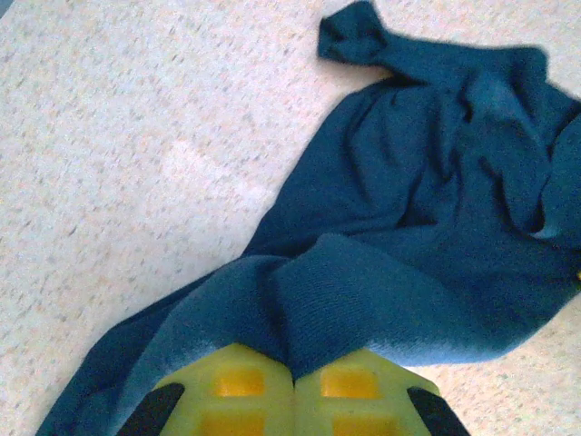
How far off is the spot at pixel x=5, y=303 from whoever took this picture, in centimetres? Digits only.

25.7

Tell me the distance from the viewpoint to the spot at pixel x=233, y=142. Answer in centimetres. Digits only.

30.8

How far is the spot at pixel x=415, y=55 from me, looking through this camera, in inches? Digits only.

13.2

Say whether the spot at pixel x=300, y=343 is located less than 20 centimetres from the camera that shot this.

Yes.

